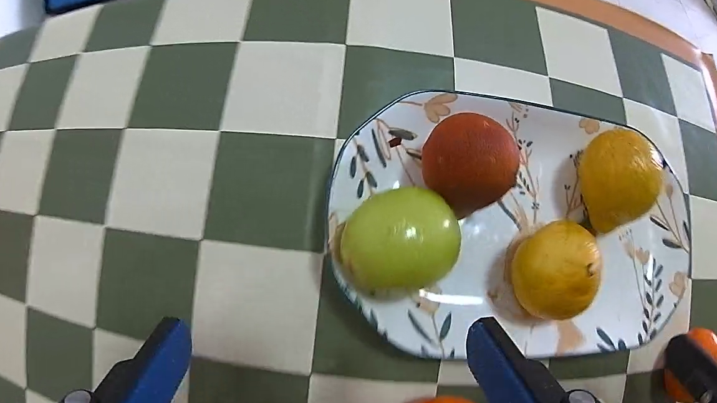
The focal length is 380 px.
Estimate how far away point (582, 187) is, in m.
0.208
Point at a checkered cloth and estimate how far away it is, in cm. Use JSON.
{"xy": [136, 165], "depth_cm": 25.3}
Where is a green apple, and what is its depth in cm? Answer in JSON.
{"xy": [399, 238], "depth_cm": 17.6}
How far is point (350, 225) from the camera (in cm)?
19.1
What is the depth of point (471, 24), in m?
0.261
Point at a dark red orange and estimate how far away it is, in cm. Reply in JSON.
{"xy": [470, 163], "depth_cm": 18.4}
